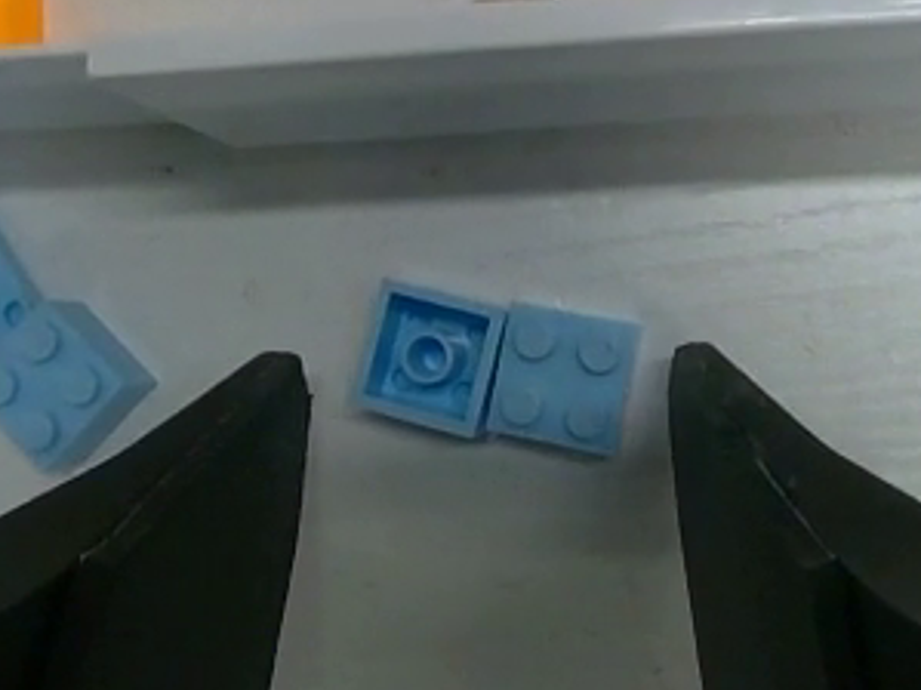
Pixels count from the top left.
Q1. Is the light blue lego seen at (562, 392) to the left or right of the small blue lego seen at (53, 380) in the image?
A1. right

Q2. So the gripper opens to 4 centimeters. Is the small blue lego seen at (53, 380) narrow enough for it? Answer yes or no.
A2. Yes

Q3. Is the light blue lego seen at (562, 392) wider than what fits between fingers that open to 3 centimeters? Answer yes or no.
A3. No

